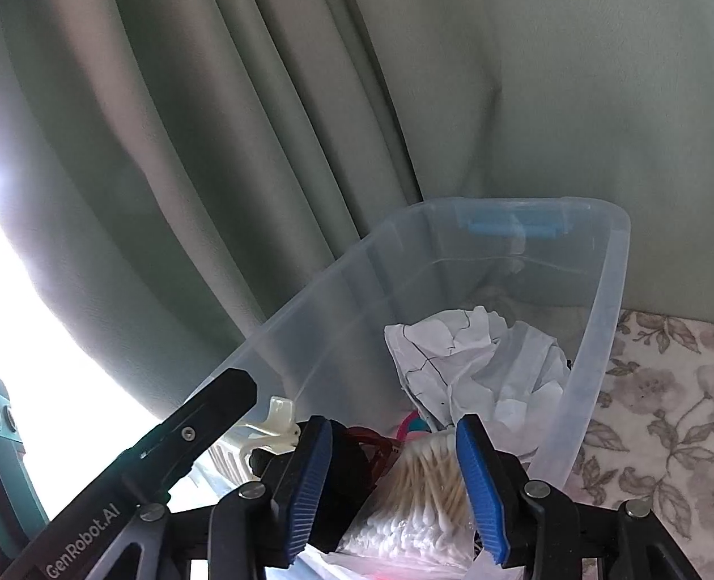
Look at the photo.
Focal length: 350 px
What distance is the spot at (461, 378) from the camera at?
189 millimeters
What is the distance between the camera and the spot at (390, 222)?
308 millimeters
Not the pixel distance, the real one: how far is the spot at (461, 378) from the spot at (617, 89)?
253 millimeters
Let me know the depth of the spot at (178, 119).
233 millimeters
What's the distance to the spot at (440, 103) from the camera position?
290 millimeters
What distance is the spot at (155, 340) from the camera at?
233 millimeters
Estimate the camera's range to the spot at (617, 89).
178 millimeters
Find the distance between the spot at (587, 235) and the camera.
222 millimeters
